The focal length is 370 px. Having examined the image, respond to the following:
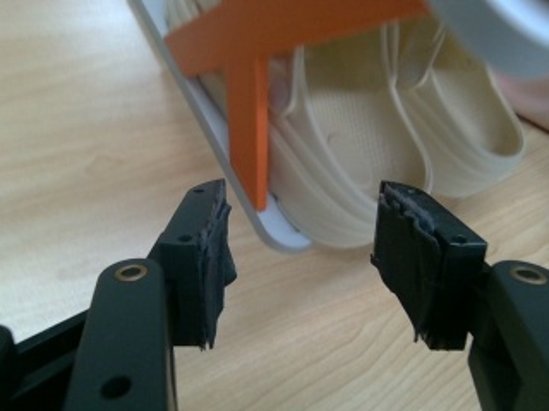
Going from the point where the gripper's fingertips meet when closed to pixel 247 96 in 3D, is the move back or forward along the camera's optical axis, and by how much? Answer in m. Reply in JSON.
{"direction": "forward", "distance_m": 0.083}

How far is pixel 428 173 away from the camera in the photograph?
221mm

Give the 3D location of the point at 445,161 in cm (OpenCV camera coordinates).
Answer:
(11.8, -3.0, 26.0)

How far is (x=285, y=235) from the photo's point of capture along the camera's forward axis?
230 mm

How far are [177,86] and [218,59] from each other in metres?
0.066

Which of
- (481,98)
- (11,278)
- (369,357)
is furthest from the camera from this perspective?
(481,98)

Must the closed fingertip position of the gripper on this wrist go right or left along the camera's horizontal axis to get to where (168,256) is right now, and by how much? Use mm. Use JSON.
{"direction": "left", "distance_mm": 29}

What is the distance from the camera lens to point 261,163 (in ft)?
0.691

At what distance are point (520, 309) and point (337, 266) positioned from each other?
0.188 meters

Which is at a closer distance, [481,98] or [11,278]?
[11,278]

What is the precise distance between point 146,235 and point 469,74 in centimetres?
25.8

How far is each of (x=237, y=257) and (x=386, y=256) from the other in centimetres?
13.5

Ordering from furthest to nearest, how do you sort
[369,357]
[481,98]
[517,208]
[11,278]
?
[517,208]
[481,98]
[369,357]
[11,278]

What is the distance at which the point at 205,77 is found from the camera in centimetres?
24.6

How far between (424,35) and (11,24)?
269 mm

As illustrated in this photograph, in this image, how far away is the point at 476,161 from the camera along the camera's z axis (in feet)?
0.830

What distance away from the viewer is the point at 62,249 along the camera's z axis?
19.0 centimetres

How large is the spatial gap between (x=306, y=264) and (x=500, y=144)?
0.576ft

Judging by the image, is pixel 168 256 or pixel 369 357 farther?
pixel 369 357

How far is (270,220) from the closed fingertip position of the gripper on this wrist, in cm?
11.9

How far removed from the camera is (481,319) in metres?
0.075

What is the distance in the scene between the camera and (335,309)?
0.233 meters

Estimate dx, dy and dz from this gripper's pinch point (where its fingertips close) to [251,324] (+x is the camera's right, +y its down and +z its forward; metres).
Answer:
(-0.020, 0.065, 0.098)

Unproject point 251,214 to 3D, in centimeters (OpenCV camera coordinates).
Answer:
(-1.5, 0.6, 23.4)

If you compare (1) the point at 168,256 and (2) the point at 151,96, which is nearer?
(1) the point at 168,256

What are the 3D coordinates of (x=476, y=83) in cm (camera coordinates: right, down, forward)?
(15.4, -9.4, 28.7)

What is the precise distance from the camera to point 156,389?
47 mm
